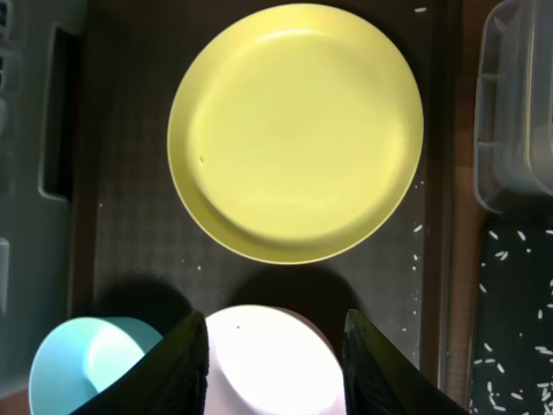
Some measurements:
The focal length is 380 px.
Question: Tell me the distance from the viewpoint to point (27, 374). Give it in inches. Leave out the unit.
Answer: 12.0

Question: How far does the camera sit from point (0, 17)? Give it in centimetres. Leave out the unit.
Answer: 27.6

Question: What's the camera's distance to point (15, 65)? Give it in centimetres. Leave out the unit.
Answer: 28.7

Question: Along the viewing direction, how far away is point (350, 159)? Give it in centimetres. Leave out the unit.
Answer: 26.8

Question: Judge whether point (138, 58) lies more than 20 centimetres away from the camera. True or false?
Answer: true

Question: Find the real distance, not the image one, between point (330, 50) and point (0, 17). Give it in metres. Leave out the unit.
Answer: 0.249

